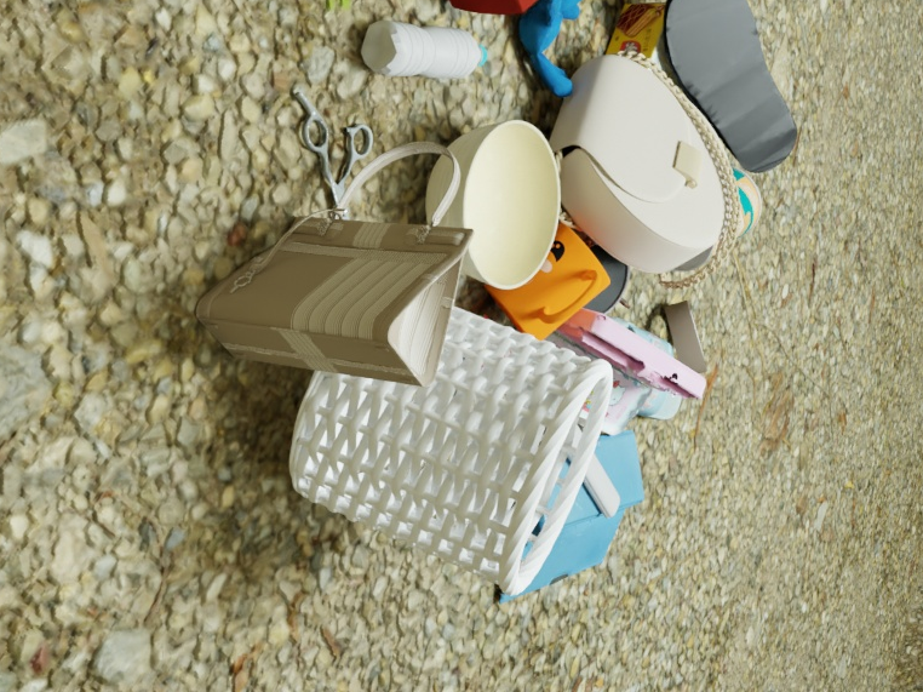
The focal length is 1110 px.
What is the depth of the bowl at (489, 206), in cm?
100.3
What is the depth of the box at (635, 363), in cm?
116.6
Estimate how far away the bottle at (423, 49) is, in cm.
94.5
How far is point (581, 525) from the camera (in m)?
1.207
